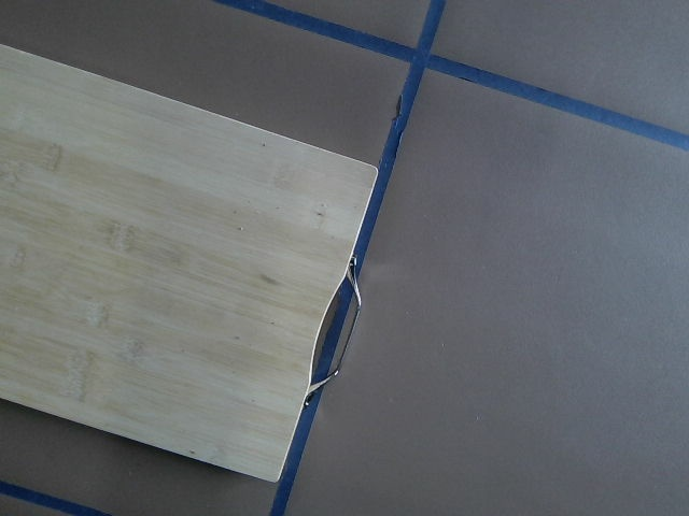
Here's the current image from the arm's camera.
If you stretched a string from the point at (396, 382) straight to the point at (3, 453), how long would it be, in inches? 12.0 in.
Guess how far the point at (505, 380) is from the lens. Measure in inches. 14.9 in.
Need depth of the point at (430, 361) from the camera. Measure in inches. 14.8 in.
how far away is the point at (192, 450) from the camera in this shot
Measure in inches. 14.7 in.
I need the actual distance from the point at (505, 380) to the point at (663, 326), not the on-screen one. Measure in inches. 5.0 in.
